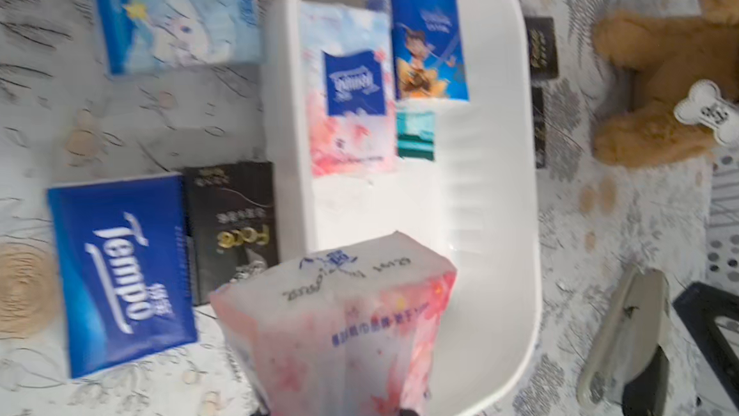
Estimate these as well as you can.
**Question:** Estimate the distance between the camera and the dark blue packet near <119, 223>.
a. 8.2 cm
b. 17.9 cm
c. 12.1 cm
d. 5.5 cm
**Answer:** b

**Question:** How far into the scene is the pink-white packet near <328, 324>, counting from the camera?
a. 3.5 cm
b. 7.6 cm
c. 36.7 cm
d. 16.7 cm
**Answer:** b

**Question:** If you measured the dark blue packet near <119, 223> with a tape, what would you get along its longest side?
a. 3.7 cm
b. 26.0 cm
c. 13.5 cm
d. 7.0 cm
**Answer:** d

